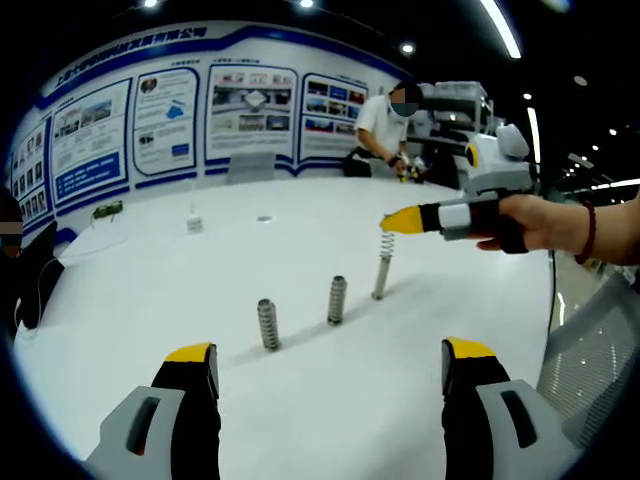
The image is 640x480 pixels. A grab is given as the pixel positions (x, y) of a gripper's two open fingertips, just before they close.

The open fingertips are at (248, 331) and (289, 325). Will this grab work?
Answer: Yes

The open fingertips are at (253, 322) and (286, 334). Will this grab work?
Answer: Yes

